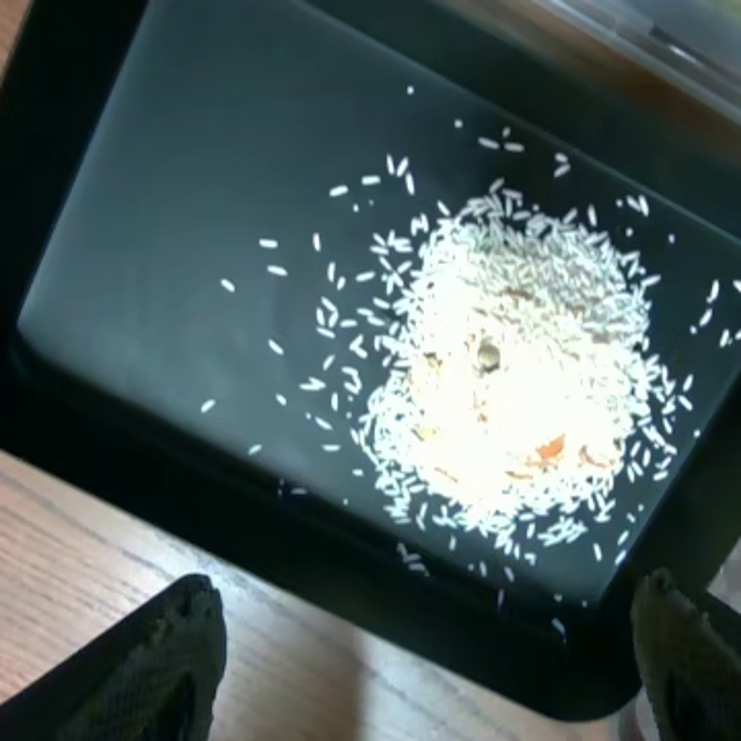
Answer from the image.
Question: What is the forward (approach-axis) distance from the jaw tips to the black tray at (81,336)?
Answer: Around 160 mm.

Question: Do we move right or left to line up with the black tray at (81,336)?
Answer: Left.

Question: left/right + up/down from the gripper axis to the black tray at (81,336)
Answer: 128 mm to the left / 26 mm down.

